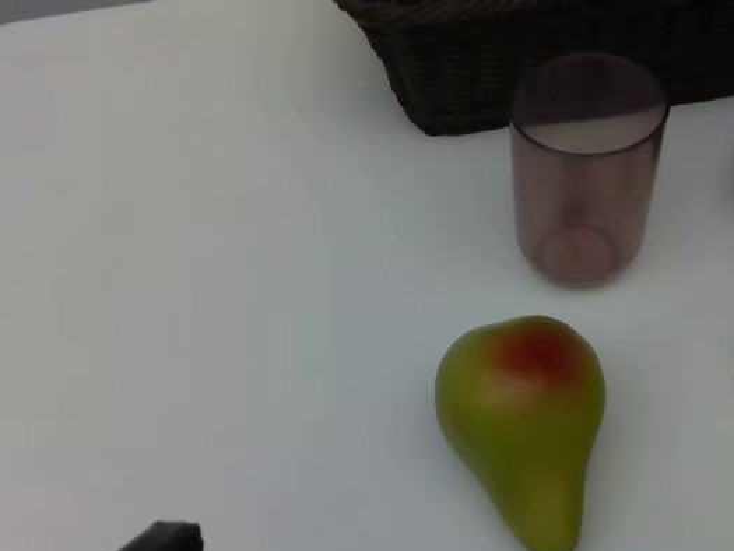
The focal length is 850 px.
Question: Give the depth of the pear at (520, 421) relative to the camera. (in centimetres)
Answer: about 33 centimetres

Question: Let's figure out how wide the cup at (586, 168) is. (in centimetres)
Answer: about 7 centimetres

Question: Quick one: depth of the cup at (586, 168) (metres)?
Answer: about 0.35 metres

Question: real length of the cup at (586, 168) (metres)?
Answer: about 0.11 metres

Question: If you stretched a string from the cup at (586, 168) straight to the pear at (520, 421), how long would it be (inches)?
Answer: about 4 inches

